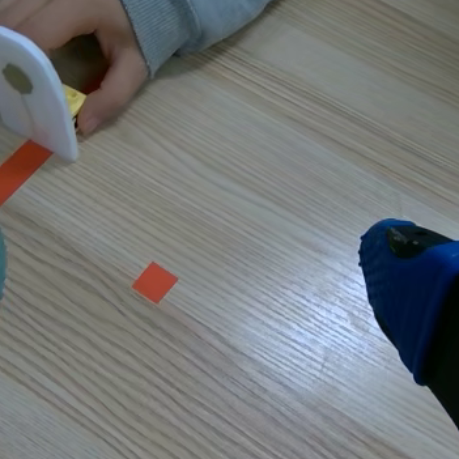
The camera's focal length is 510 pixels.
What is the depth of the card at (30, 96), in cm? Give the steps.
Physical size ≈ 8.5 cm
Edge pixels: (1, 26), (54, 153)
Size in pixels = sqrt((54 - 1)^2 + (153 - 26)^2) = 138 px
Depth = focal length * physical size / size in pixels = 510 * 8.5 / 138 = 31.4 cm
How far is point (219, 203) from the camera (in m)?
0.334
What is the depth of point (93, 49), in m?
0.382
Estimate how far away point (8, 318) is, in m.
0.283
